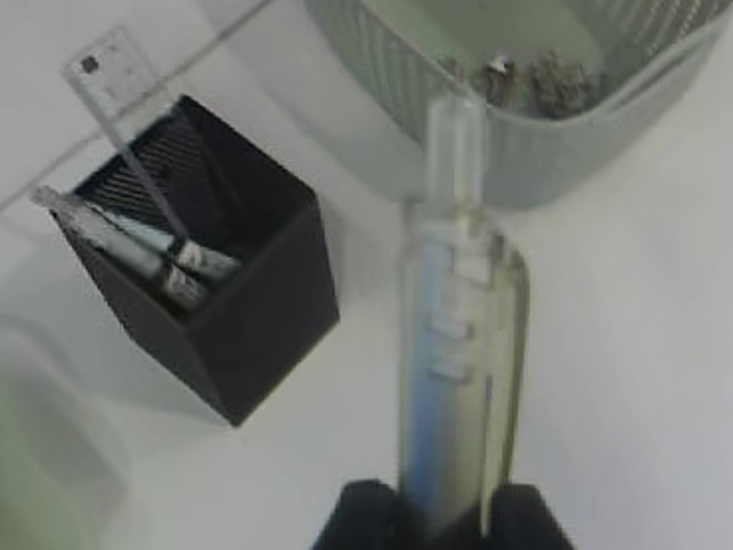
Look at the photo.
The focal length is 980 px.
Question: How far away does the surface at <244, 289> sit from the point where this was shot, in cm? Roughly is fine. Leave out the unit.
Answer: 37

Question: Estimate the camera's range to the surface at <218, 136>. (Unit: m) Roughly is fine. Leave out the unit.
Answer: 0.40

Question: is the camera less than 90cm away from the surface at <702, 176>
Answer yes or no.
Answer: yes

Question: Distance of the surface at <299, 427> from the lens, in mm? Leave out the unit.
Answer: 441

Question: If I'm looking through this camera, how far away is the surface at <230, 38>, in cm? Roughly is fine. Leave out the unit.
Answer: 55

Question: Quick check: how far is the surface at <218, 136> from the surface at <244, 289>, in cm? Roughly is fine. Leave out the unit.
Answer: 7

